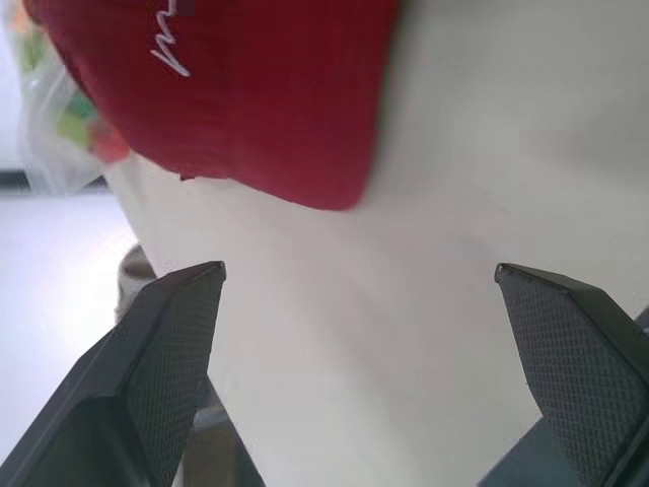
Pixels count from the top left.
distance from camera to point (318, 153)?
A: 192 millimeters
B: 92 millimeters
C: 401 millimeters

A

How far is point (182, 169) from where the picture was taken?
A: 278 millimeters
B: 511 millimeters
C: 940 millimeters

A

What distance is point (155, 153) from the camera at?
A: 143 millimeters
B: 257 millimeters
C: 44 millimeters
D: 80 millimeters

B

